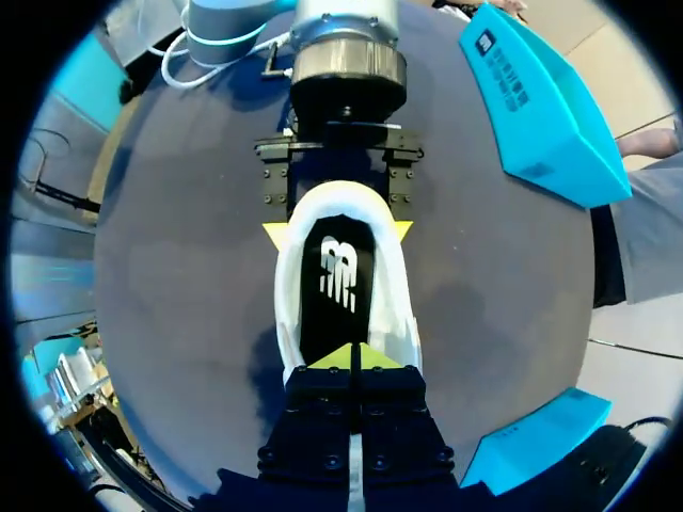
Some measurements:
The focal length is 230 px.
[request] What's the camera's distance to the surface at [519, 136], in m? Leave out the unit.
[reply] 0.206
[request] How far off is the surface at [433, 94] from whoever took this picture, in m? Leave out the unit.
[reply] 0.245
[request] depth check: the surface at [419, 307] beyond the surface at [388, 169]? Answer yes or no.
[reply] Yes
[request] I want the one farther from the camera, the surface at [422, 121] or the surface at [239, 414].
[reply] surface at [422, 121]
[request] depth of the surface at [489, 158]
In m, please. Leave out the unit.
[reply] 0.251
